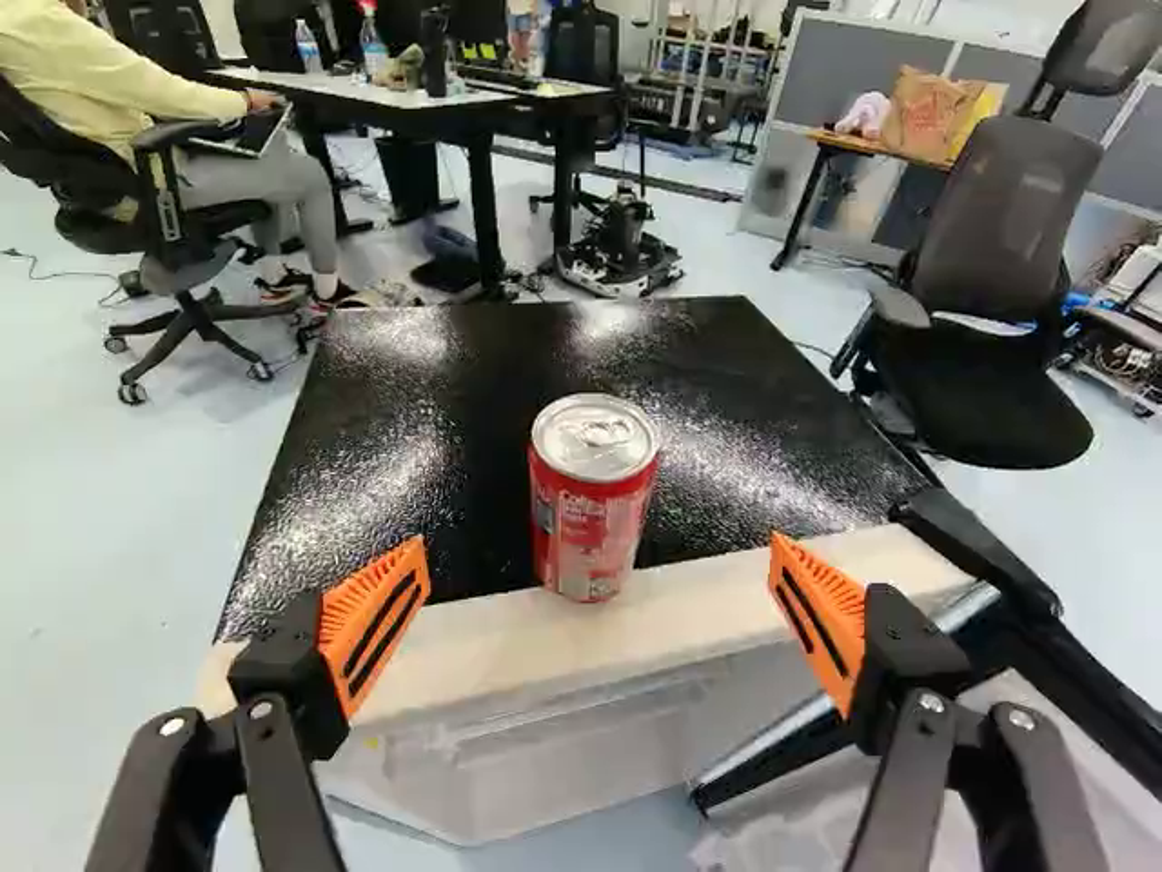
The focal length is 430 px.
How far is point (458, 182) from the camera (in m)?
3.54
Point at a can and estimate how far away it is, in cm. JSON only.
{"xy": [592, 518], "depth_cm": 18.6}
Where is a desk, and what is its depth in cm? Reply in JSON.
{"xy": [413, 100], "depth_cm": 139.2}
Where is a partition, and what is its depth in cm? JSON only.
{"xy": [828, 73], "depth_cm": 242.1}
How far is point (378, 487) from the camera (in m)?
0.28
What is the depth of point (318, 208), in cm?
153.1
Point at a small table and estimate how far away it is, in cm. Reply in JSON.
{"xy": [885, 151], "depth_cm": 218.1}
